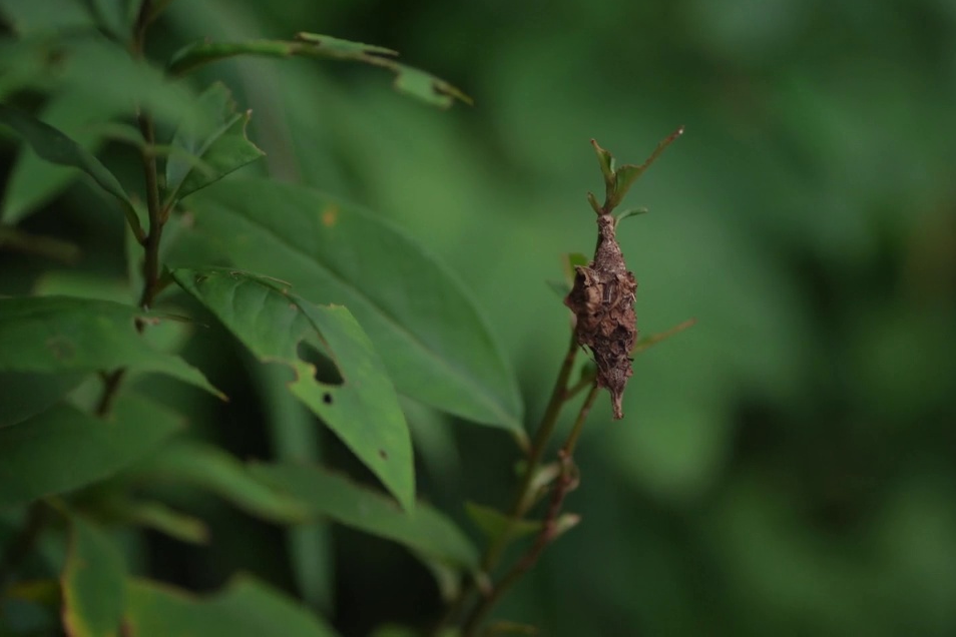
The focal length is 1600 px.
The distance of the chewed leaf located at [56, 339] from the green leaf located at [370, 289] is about 0.07 m.
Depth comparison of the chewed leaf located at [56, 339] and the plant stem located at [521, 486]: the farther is the plant stem.
